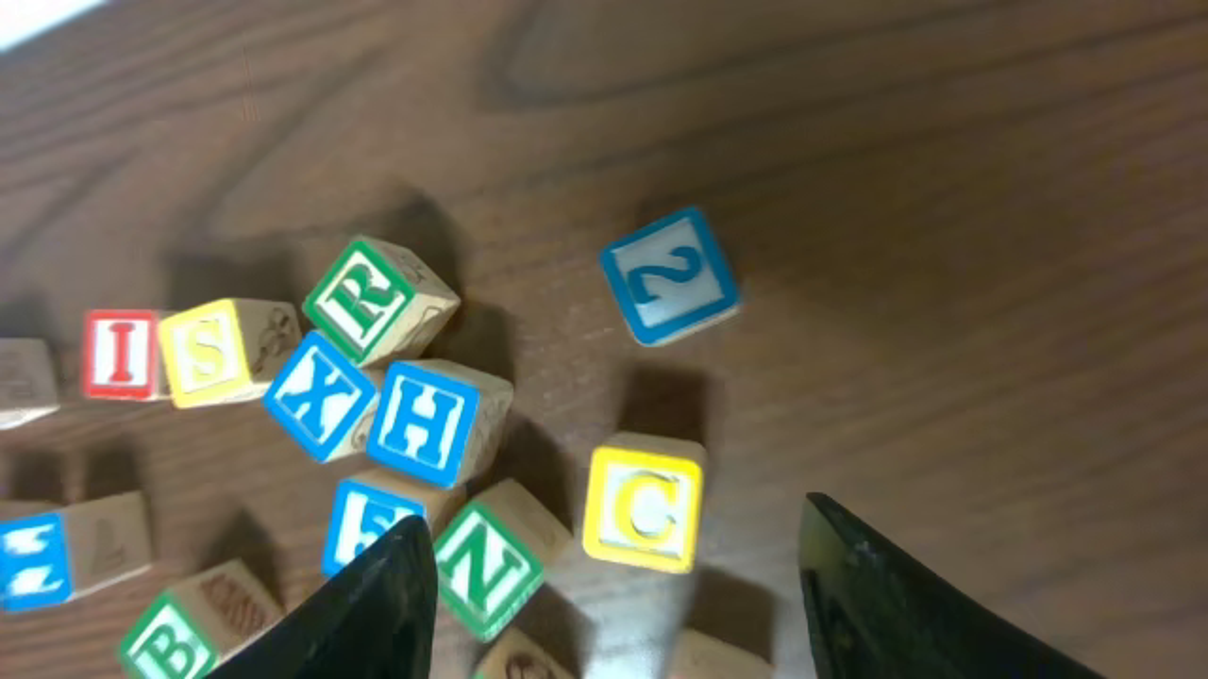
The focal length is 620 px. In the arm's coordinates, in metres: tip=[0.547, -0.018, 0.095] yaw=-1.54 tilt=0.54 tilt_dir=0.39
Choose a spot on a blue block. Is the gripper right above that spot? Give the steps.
Blue block: at (665, 264)
Going straight down, the gripper lands at: (653, 487)
Error right in the picture: about 0.004 m
Error up in the picture: about 0.059 m
Picture right, in the arm's axes = (cos(yaw), sin(yaw)) = (cos(-1.54), sin(-1.54)) = (0.031, -1.000)
Picture up, in the arm's axes = (-sin(yaw), cos(yaw)) = (1.000, 0.031)
Move = error right * picture right + error up * picture up = 0.004 * (0.031, -1.000) + 0.059 * (1.000, 0.031) = (0.059, -0.002) m
Target = tip + move = (0.547, -0.018) + (0.059, -0.002) = (0.606, -0.020) m
Distance to move = sqrt(0.059^2 + (-0.002)^2) = 0.059 m
Lined up (within 0.02 m)? 0.059 >= 0.02, so no
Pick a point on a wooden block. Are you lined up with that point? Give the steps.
Wooden block: at (648, 478)
Going straight down, the gripper lands at: (653, 487)
Error right in the picture: about -0.002 m
Error up in the picture: about 0.002 m
Picture right, in the arm's axes = (cos(yaw), sin(yaw)) = (cos(-1.54), sin(-1.54)) = (0.031, -1.000)
Picture up, in the arm's axes = (-sin(yaw), cos(yaw)) = (1.000, 0.031)
Move = error right * picture right + error up * picture up = -0.002 * (0.031, -1.000) + 0.002 * (1.000, 0.031) = (0.002, 0.002) m
Target = tip + move = (0.547, -0.018) + (0.002, 0.002) = (0.549, -0.016) m
Distance to move = sqrt(0.002^2 + 0.002^2) = 0.003 m
Lined up (within 0.02 m)? 0.003 < 0.02, so yes
